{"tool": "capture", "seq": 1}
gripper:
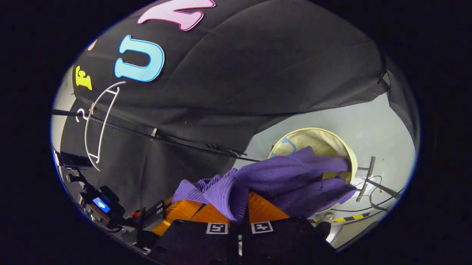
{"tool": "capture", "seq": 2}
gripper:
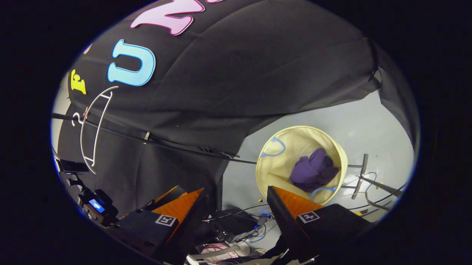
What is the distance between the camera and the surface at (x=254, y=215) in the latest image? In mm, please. 756 millimeters.
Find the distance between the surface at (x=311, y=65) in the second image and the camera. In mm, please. 402 millimeters.
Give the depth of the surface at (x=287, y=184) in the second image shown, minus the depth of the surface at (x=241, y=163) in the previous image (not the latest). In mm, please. -724 millimeters.
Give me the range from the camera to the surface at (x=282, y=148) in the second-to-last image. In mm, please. 529 millimeters.
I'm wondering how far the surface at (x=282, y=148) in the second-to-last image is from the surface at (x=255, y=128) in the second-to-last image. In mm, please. 668 millimeters.
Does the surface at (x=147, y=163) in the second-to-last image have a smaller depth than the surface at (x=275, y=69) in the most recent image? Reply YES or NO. NO.
